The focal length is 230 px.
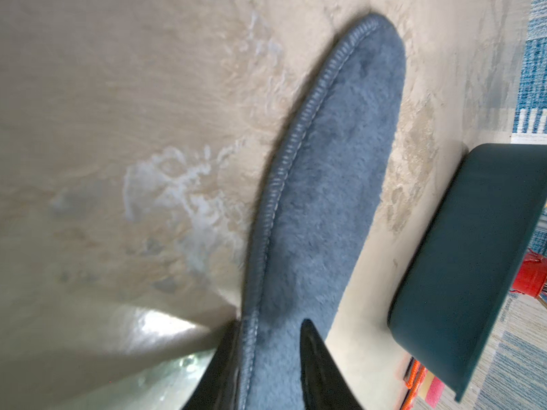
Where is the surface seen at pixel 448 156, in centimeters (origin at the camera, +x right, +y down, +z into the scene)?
(14.9, -3.9, 19.5)

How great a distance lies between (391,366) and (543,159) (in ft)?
0.865

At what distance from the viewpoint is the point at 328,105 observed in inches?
3.23

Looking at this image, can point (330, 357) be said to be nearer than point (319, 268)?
Yes

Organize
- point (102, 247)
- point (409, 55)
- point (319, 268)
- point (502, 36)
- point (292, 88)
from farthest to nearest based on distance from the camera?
point (502, 36)
point (409, 55)
point (319, 268)
point (292, 88)
point (102, 247)

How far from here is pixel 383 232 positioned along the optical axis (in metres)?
0.160

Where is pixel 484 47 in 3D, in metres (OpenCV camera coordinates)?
(0.170, -0.118, 0.181)

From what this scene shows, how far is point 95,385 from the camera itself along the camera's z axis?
0.064 meters

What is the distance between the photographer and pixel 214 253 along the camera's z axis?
75 millimetres

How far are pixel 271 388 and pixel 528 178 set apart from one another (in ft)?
0.837

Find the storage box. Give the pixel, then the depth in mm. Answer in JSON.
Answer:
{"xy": [469, 255], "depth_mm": 196}

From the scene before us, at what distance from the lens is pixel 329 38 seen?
3.15 inches

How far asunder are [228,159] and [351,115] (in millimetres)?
53

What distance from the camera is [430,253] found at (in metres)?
0.215

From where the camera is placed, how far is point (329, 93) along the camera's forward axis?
3.19 inches

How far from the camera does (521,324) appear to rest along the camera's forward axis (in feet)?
2.003

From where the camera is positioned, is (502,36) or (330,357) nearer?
(330,357)
